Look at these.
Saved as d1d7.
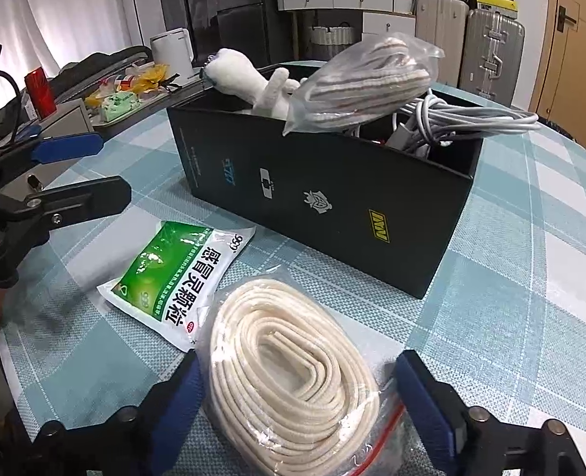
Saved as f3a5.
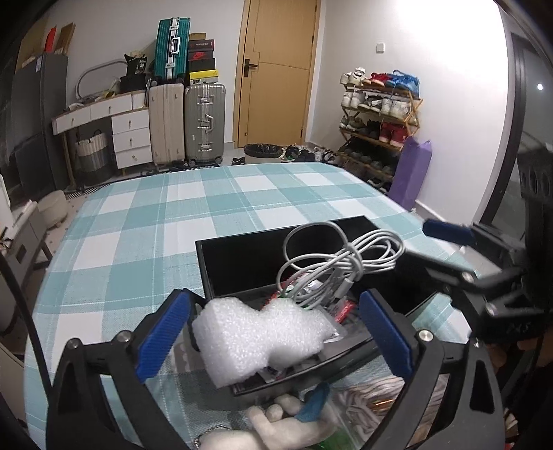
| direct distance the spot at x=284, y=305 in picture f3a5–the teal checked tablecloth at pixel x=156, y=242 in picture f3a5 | 22 centimetres |
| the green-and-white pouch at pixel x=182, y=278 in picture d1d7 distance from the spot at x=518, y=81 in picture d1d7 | 248 centimetres |
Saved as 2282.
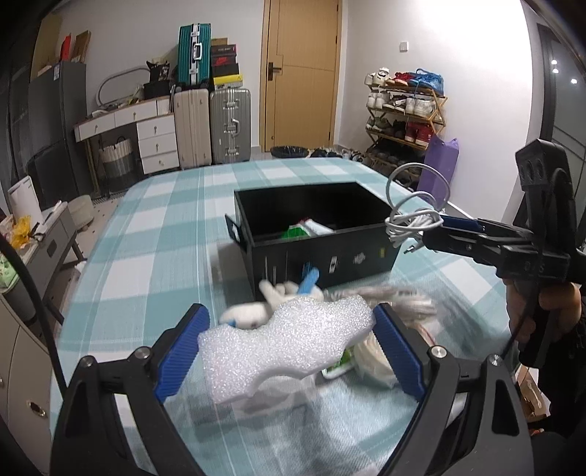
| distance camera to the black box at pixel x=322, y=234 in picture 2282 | 20 centimetres |
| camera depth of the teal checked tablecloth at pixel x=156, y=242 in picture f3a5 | 26 centimetres |
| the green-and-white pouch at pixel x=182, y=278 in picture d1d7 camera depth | 15 centimetres |
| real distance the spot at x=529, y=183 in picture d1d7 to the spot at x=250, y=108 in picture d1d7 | 26 centimetres |
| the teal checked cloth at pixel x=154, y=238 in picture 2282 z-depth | 30 centimetres |
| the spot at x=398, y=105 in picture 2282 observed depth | 130 centimetres |
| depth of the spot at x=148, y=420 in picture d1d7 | 6 centimetres |
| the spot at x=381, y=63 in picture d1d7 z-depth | 10 centimetres |
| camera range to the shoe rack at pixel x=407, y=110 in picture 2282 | 124 centimetres |
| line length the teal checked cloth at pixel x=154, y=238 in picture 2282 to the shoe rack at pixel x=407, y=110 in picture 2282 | 168 centimetres |
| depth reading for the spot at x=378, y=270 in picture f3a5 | 16 centimetres |
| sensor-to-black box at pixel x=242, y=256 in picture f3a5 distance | 18 centimetres |
